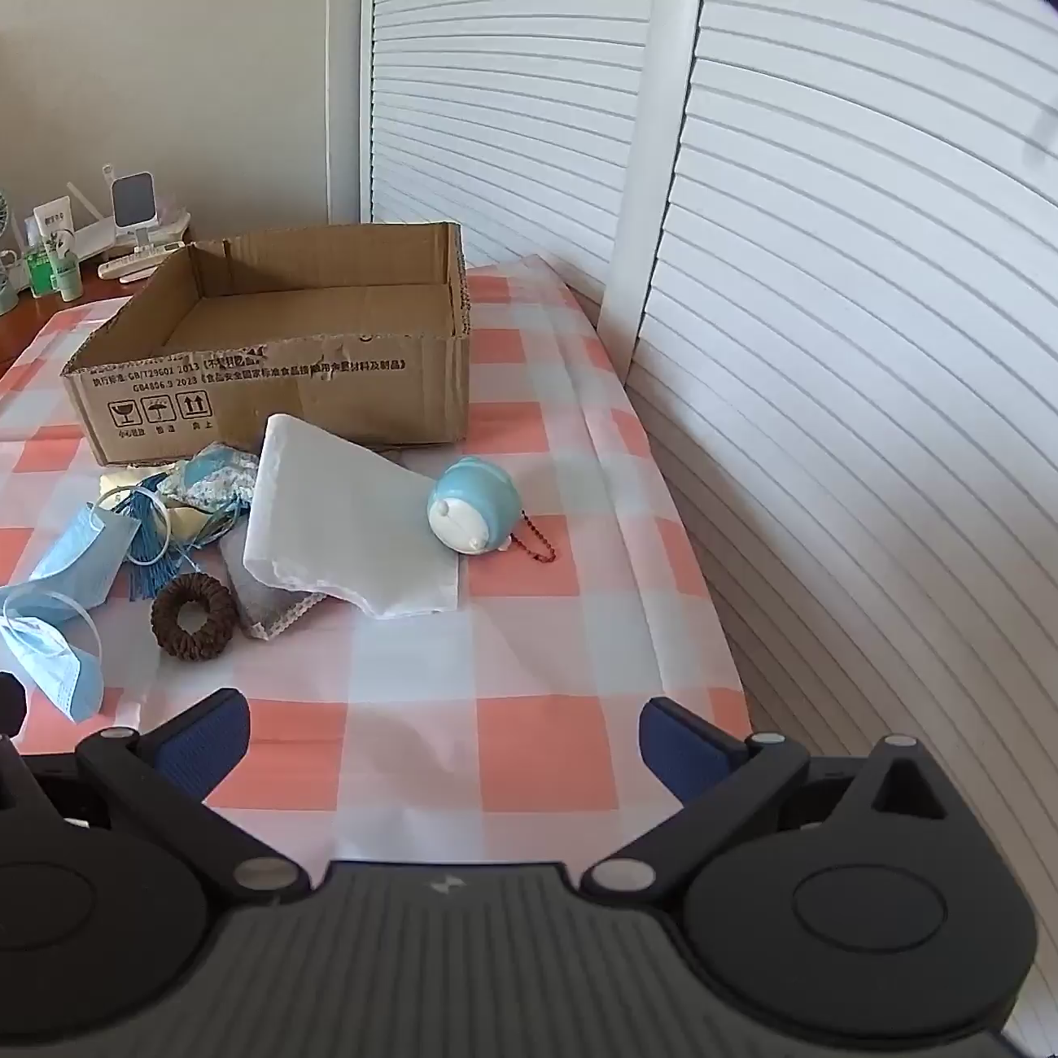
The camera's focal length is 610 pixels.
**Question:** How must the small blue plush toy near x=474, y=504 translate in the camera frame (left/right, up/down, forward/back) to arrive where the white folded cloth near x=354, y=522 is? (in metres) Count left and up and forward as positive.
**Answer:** [+0.058, -0.008, +0.007]

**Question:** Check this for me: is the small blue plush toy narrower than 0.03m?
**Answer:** nope

